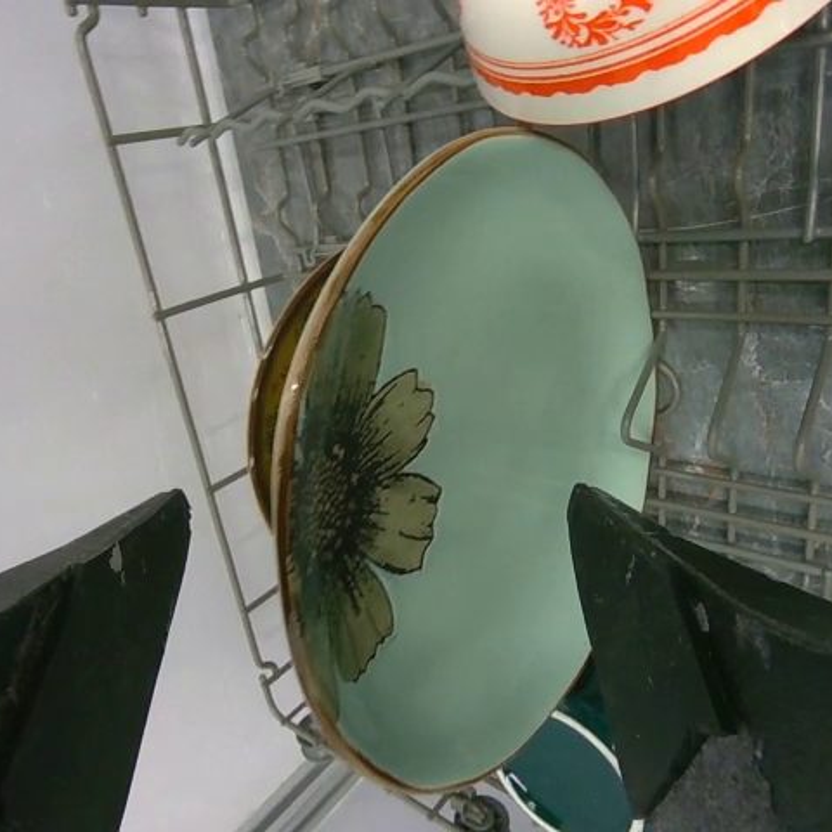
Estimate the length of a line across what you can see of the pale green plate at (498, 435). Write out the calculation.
Real span ≈ 18.3 cm
Opposite edges: (446, 791), (473, 134)
Apparent span = √((473 - 446)² + (791 - 134)²) = 658 px
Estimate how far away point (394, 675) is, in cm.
19.0
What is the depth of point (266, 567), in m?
0.478
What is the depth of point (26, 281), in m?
0.348
